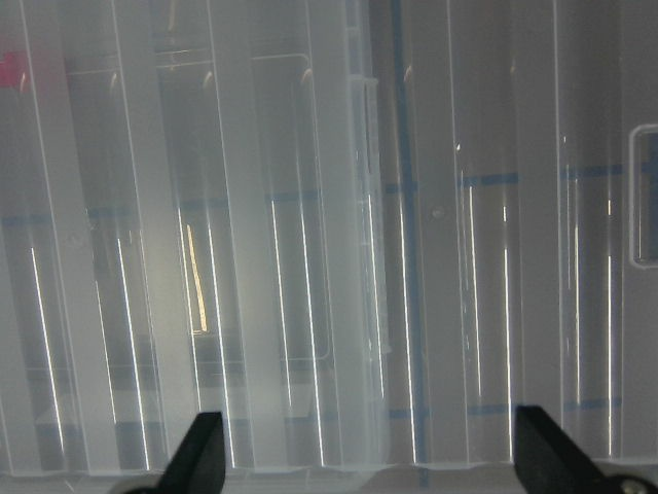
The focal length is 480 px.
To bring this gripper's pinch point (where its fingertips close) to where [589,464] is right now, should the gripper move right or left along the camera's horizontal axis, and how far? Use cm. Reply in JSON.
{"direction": "right", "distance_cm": 4.9}

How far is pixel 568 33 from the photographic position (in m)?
0.451

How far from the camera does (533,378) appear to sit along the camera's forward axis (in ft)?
1.636

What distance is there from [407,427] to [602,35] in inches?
17.13

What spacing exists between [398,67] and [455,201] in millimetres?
142

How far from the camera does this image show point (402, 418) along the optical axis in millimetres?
511

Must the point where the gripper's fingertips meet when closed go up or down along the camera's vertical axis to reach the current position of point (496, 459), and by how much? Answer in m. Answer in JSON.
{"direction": "down", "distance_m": 0.170}

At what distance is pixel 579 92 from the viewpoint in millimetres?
458

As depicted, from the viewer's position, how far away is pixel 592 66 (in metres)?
0.454

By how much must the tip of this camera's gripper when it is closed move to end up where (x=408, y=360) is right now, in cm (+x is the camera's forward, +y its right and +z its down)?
(34.3, 7.0, 6.2)

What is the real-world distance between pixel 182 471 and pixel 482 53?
0.457 meters

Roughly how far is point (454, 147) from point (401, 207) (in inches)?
3.07

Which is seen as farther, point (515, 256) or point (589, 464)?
point (515, 256)

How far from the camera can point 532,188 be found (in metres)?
0.473

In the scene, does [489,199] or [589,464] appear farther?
[489,199]

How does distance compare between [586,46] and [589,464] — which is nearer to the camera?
[589,464]

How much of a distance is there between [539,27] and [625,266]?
249mm

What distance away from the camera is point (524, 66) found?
0.458 m

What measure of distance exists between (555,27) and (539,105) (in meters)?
0.073

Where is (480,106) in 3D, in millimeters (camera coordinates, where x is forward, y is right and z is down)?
(465, 145, -137)

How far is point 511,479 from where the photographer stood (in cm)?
49.9

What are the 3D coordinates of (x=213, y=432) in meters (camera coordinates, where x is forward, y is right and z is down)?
(0.132, -0.033, 0.051)

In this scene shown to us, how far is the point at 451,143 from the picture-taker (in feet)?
1.545

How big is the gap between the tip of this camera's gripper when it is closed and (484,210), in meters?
0.361

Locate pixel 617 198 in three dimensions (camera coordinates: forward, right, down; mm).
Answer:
(469, 282, -48)
